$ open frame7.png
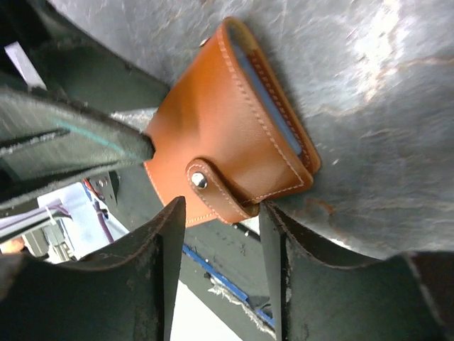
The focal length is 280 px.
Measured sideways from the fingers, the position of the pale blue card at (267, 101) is 1.9 cm to the right.
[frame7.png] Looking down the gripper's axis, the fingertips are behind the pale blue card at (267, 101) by 1.2 cm.
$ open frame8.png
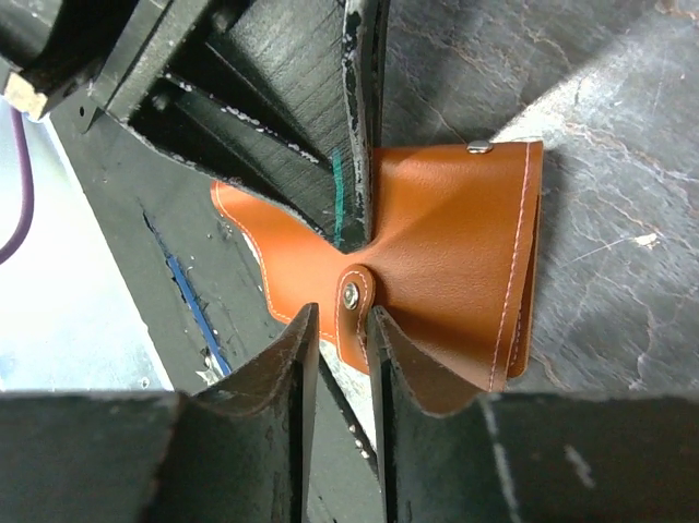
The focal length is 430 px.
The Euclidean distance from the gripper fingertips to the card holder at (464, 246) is 5.0 cm.
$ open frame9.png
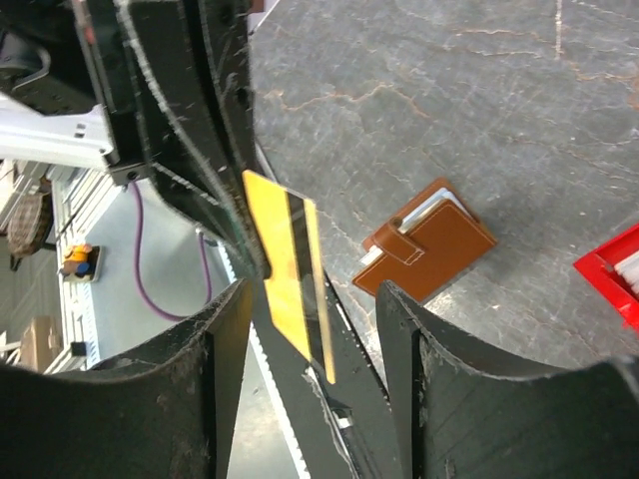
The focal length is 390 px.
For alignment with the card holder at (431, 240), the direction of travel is right.
